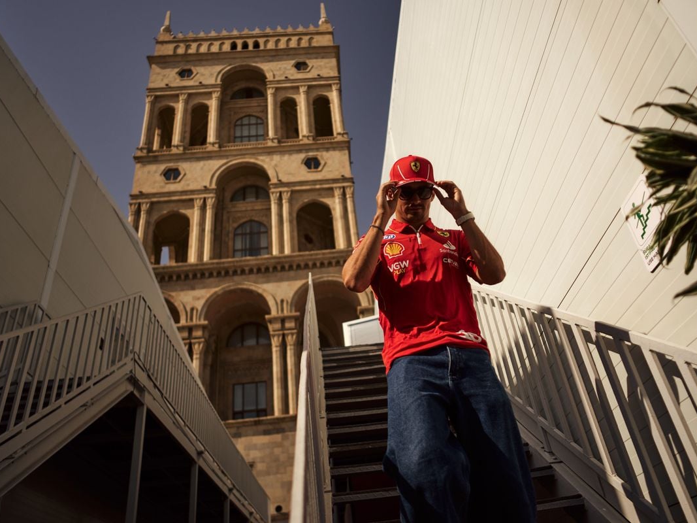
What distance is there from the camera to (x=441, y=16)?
7475 millimetres

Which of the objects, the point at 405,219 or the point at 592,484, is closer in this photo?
the point at 405,219

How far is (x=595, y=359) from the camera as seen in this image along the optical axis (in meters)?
3.94

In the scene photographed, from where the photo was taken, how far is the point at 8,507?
6221 mm

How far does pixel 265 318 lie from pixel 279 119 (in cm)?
1261

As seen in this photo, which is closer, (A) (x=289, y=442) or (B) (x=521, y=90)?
(B) (x=521, y=90)

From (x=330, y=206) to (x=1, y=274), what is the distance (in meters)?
19.3

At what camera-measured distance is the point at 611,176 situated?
3624 millimetres

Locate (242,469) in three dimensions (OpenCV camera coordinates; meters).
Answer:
(-2.69, 5.23, 12.39)

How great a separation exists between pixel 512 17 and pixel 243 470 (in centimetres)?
1167

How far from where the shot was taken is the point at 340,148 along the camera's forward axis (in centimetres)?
2731

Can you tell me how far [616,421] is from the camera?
3.71 metres

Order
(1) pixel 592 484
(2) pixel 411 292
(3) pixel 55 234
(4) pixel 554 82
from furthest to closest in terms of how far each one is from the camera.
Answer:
(3) pixel 55 234 → (4) pixel 554 82 → (1) pixel 592 484 → (2) pixel 411 292

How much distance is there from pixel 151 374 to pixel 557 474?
531cm

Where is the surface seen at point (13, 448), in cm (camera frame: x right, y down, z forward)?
(-256, 142, 370)

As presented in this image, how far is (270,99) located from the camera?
28.9 m

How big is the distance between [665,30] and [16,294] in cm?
765

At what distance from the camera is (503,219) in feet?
19.4

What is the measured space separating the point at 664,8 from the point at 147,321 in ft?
22.0

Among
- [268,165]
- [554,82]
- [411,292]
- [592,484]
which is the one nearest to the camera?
[411,292]

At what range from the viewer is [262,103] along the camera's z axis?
30.3m

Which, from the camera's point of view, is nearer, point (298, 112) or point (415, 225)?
point (415, 225)

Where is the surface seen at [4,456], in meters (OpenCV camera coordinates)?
(-2.54, 1.44, 3.59)
